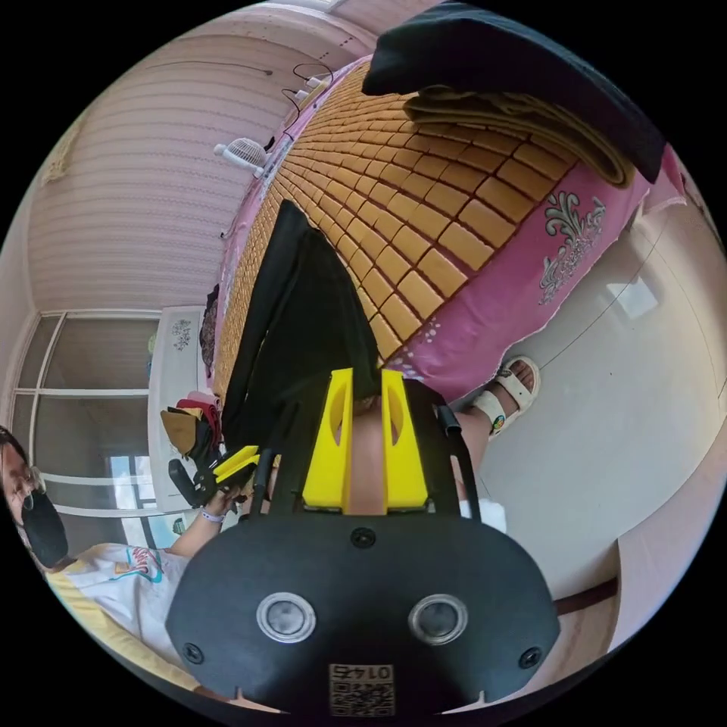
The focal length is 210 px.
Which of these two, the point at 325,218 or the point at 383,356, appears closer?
the point at 383,356

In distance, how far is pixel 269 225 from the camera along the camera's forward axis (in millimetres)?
417

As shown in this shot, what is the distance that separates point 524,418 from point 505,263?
49.4 cm

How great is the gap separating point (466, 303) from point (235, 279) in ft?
2.717

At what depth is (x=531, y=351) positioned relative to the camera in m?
0.428

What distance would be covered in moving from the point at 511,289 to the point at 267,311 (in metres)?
0.351

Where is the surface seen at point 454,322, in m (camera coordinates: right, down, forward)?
(0.064, -0.034, 0.143)

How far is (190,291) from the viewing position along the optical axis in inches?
57.69

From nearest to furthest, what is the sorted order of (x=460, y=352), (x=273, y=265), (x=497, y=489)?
(x=460, y=352) < (x=273, y=265) < (x=497, y=489)

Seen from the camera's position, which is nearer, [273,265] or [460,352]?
[460,352]

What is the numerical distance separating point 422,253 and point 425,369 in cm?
9.1

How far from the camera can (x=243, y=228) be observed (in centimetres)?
71.6

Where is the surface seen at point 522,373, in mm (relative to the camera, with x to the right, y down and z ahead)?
(369, 9, 421)

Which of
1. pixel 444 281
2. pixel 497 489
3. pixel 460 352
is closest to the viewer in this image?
pixel 444 281

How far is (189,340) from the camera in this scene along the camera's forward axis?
1.396 m

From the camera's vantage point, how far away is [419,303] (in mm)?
140

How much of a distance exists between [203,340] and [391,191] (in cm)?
156.2

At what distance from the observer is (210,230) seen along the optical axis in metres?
1.169

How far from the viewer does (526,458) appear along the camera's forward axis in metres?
0.427

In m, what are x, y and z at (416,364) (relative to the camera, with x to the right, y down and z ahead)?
(0.042, -0.004, 0.169)

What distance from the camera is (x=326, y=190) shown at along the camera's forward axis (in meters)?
0.227

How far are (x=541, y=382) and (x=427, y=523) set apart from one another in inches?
21.71

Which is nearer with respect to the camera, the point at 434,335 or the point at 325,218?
the point at 434,335
